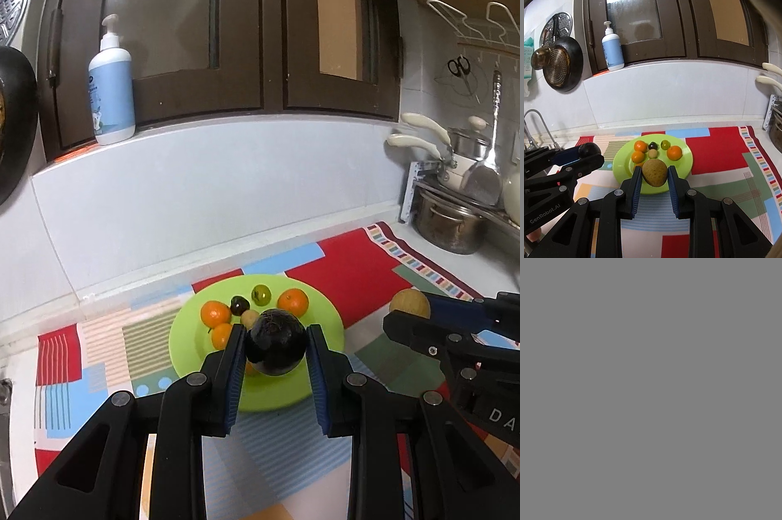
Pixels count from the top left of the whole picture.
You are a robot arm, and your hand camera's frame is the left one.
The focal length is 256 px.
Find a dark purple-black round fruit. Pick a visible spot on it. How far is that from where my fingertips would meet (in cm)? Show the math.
Where the fingertips would meet: at (275, 333), depth: about 13.1 cm
Dark purple-black round fruit: at (276, 343), depth: about 10.3 cm
Forward = object depth - fingertip depth = 10.3 - 13.1 = -2.8 cm
Right of the fingertips: about 0.0 cm
Down from the fingertips: about -0.3 cm
Total distance = sqrt(forward^2 + right^2 + down^2) = sqrt((-2.8)^2 + 0.0^2 + (-0.3)^2) = 2.8 cm
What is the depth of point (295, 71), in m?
0.363
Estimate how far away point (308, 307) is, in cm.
34.9
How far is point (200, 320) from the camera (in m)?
0.329
